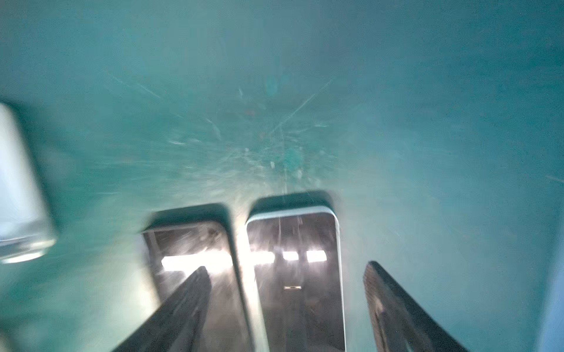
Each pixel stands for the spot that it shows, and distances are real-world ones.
Distance from point 312,157 to point 201,35? Answer: roughly 0.11 m
closest to cam between point 201,35 and point 201,191? Answer: point 201,35
distance camera point 407,159 Answer: roughly 0.15 m
Which of point 119,337 and point 312,157 is at the greater distance from the camera? Answer: point 119,337
What's the camera's distance to point 239,32? Answer: roughly 0.13 m
Distance of point 246,203 from the lens? Answer: roughly 0.16 m
